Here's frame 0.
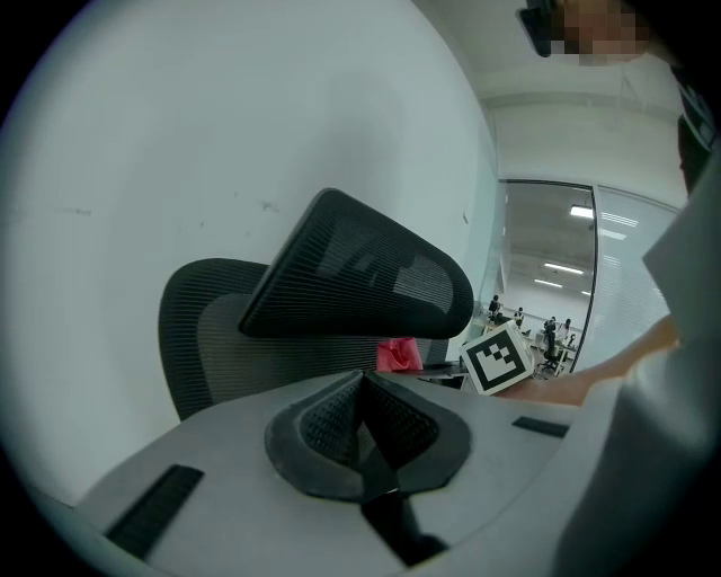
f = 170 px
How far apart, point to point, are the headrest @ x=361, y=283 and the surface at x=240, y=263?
0.142m.
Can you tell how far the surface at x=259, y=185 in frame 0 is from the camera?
0.197m.
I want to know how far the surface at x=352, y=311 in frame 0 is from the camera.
0.199m.
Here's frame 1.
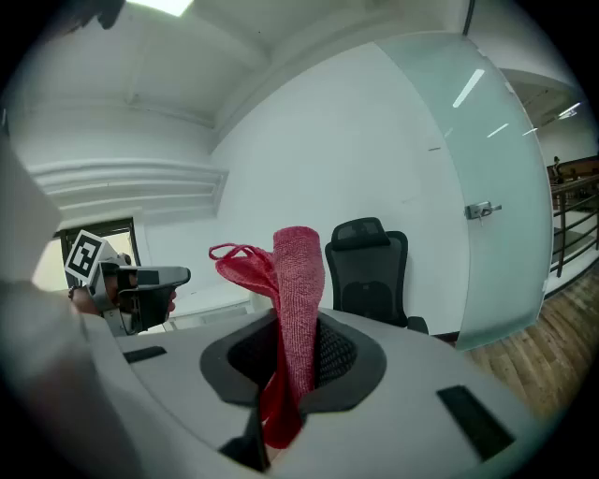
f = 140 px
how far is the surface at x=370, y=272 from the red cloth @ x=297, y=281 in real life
0.849m.
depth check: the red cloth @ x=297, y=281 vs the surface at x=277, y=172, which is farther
The surface at x=277, y=172.
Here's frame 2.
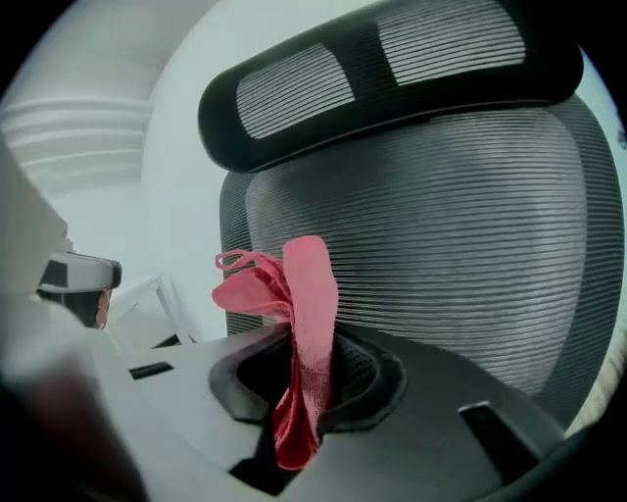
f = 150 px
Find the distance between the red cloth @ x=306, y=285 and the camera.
0.082m.
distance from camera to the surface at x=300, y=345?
0.075m.
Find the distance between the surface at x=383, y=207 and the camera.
0.104m.
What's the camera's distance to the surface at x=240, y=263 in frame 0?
0.170m.
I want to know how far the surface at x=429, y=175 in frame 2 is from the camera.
0.084m.
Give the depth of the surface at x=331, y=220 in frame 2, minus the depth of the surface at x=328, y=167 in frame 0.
-0.127m.
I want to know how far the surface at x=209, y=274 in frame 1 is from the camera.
1.597m.
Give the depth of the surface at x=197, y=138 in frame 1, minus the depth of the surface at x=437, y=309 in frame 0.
1.272m.
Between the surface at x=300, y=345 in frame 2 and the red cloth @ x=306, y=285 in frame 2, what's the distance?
0.035m.
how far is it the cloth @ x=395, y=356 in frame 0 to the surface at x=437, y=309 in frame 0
0.109m.
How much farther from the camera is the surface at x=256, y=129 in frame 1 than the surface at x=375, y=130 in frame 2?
1.114m.
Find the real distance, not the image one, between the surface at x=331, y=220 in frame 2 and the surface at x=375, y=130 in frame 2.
0.090m.
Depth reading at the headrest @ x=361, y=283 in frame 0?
0.196m.
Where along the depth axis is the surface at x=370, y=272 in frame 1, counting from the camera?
0.788m.
